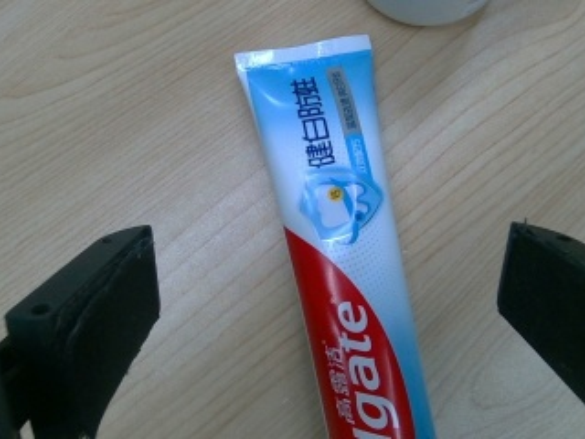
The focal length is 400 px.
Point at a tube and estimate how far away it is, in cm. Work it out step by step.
Pixel: (346, 247)
Endpoints: (289, 253), (395, 235)
Span in pixels = sqrt((395 - 289)^2 + (253 - 235)^2) = 108 px
Actual span ≈ 4.0 cm
Depth = focal length * actual span / span in pixels = 400 * 4.0 / 108 = 14.8 cm
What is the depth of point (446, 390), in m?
0.16
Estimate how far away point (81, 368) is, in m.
0.07
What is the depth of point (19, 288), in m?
0.18
